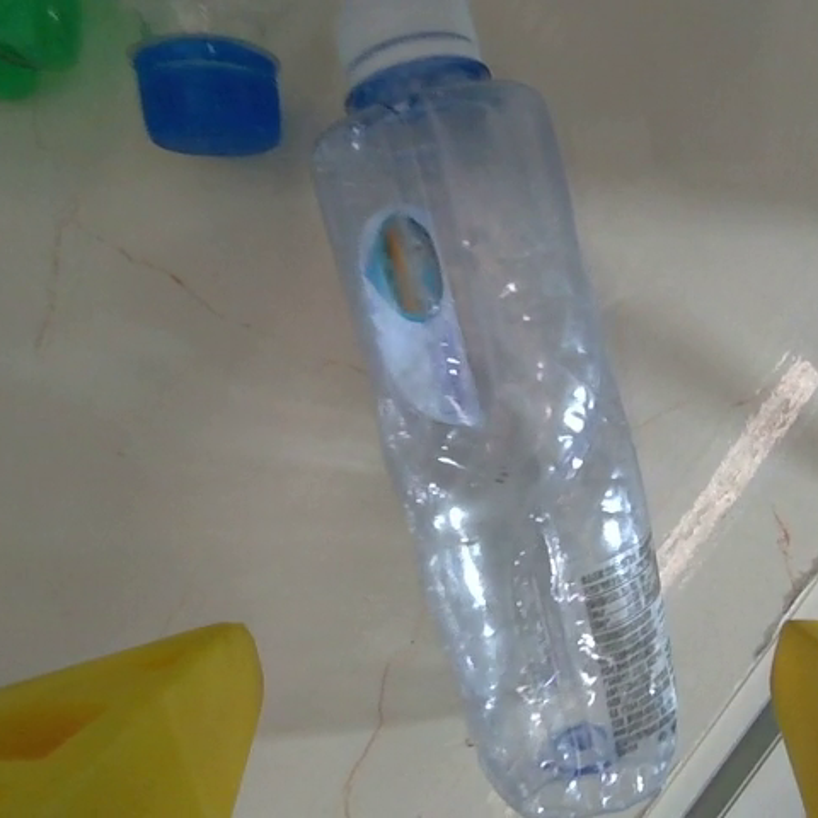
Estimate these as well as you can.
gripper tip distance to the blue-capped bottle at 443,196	9.1 cm.
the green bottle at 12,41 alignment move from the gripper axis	Left by 11.2 cm, up by 8.1 cm.
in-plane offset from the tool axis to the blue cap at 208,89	Left by 6.6 cm, up by 7.2 cm.
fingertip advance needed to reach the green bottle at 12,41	9.9 cm.
